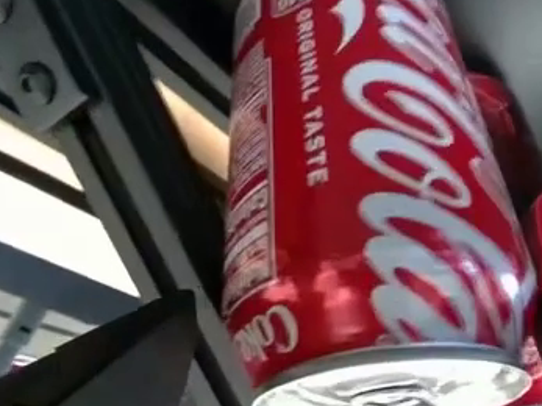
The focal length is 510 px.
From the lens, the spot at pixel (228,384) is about 5 in away.
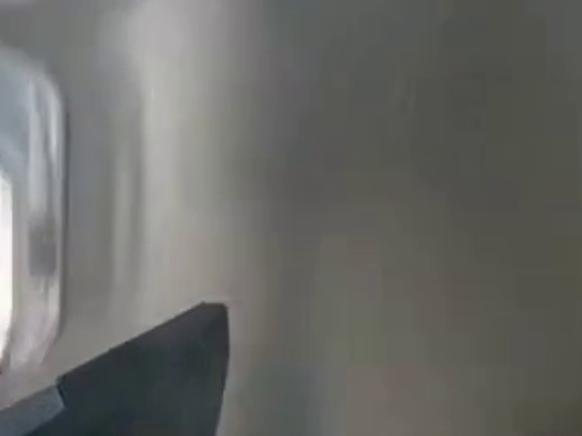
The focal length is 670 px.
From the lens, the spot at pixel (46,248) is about 13 in away.
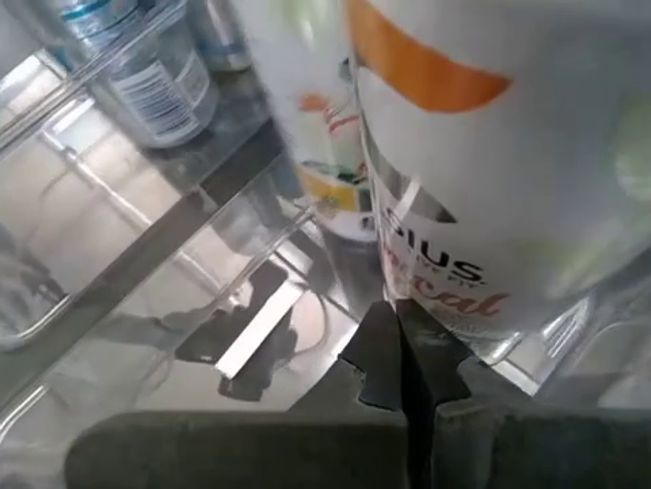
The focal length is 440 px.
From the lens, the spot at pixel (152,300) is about 8 in away.
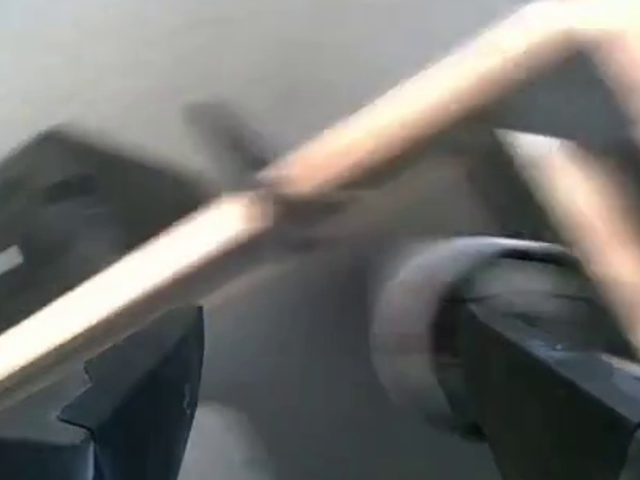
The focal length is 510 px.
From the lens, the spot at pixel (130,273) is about 12 in away.
